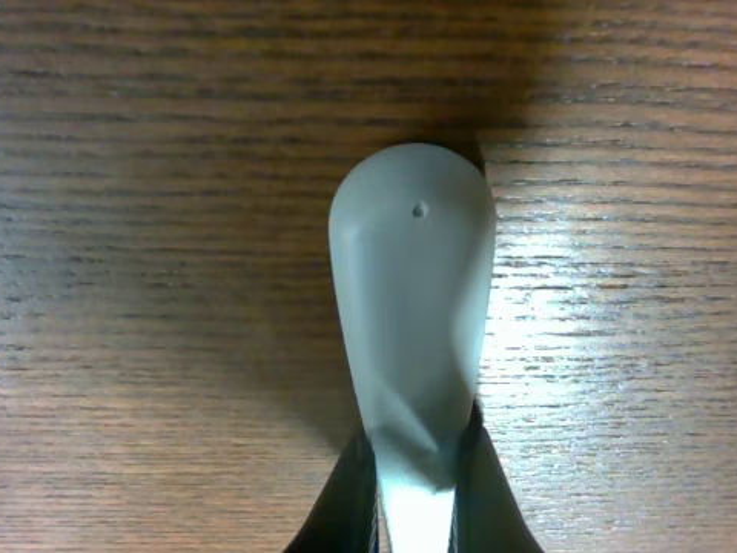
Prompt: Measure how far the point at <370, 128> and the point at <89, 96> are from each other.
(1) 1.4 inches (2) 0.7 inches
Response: (1)

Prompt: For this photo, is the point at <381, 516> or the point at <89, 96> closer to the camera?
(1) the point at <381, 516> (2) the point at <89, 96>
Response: (2)

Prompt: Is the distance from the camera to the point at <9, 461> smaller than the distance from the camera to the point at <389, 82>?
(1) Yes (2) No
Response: (2)

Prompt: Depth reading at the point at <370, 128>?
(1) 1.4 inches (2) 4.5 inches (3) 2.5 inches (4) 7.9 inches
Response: (3)

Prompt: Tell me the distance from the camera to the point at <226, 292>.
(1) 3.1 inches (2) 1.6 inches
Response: (1)

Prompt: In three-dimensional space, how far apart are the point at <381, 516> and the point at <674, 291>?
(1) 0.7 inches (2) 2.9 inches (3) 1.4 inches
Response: (2)

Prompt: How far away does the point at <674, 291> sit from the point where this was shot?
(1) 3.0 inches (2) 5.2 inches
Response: (1)

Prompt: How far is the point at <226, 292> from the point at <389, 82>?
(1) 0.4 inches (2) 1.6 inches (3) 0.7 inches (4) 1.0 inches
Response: (2)

